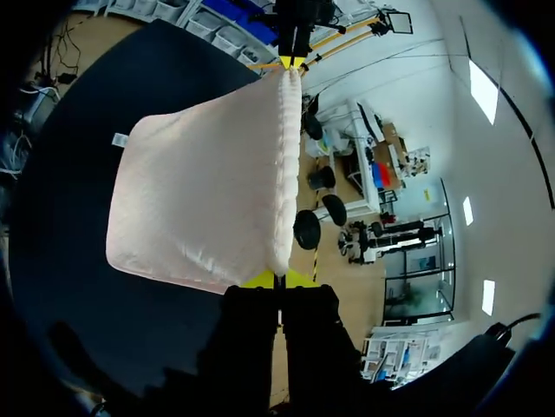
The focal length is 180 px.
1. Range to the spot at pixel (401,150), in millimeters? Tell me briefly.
The spot at pixel (401,150) lies at roughly 2329 millimeters from the camera.
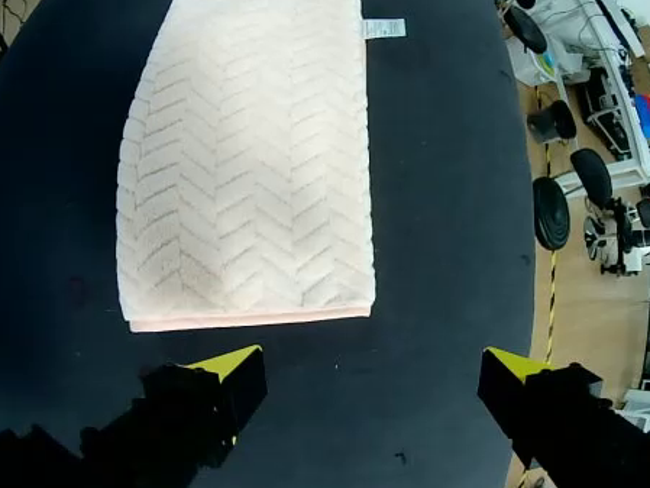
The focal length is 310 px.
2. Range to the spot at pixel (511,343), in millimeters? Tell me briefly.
The spot at pixel (511,343) lies at roughly 294 millimeters from the camera.
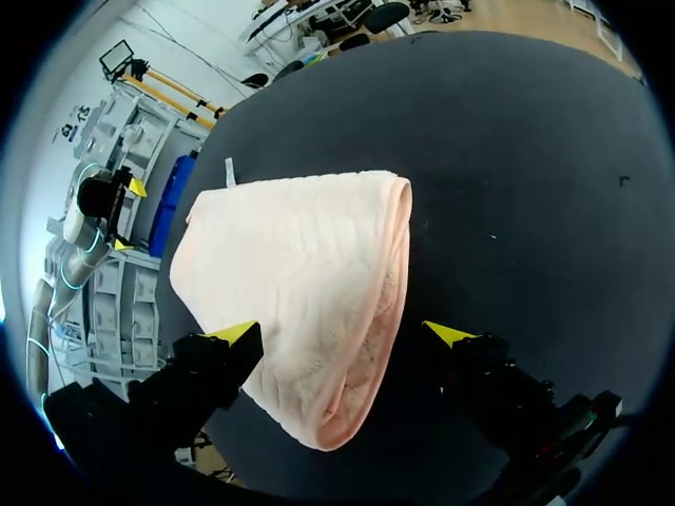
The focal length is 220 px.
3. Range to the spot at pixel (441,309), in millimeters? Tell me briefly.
The spot at pixel (441,309) lies at roughly 115 millimeters from the camera.
